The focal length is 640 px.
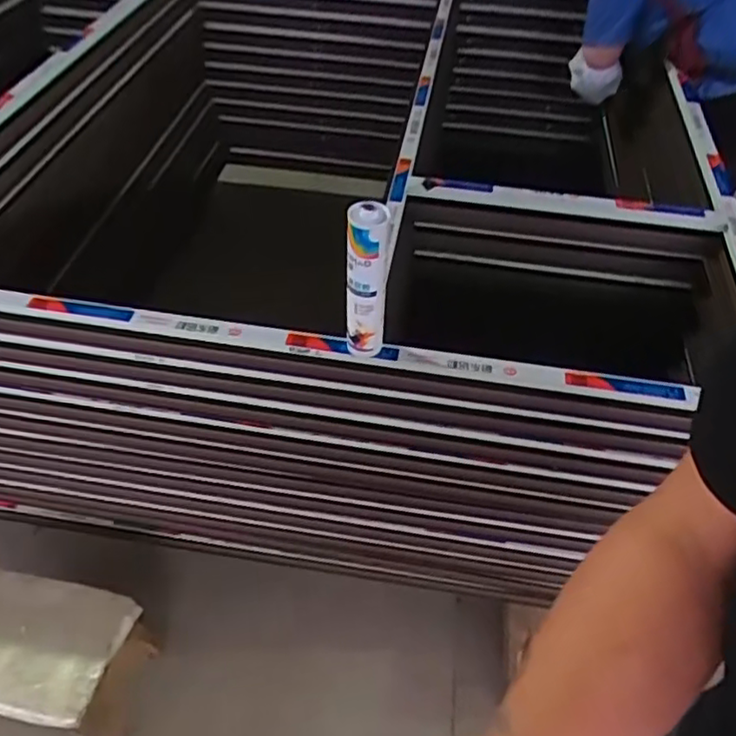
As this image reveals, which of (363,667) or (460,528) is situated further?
(363,667)

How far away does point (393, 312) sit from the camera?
1389mm

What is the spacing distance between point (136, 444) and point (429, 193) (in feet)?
2.343

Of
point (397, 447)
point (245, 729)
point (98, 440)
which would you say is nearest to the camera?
point (397, 447)

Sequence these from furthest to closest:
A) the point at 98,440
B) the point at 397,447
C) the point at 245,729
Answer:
1. the point at 245,729
2. the point at 98,440
3. the point at 397,447

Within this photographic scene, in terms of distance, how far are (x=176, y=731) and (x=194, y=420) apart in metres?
0.707

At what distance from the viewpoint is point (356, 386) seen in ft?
3.102

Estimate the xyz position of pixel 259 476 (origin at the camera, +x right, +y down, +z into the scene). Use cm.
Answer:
(-19.9, 20.1, 118.3)

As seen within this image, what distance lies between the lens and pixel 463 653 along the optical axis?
54.40 inches

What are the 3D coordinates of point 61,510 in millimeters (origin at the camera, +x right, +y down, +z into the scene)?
(-677, 315, 1418)

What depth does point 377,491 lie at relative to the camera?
1156 mm

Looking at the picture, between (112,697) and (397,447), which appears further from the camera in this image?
(112,697)

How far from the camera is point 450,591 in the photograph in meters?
1.409

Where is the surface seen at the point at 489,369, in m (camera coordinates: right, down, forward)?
(0.166, 0.002, 0.874)

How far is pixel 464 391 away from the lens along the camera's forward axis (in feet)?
3.001

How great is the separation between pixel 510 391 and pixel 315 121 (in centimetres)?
185.8

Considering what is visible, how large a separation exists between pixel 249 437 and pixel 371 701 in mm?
675

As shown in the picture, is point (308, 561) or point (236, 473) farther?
point (308, 561)

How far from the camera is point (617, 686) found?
14.10 inches

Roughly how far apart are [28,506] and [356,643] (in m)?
0.793

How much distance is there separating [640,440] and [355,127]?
1794mm

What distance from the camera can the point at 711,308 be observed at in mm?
1204

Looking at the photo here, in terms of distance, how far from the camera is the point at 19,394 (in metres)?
1.107
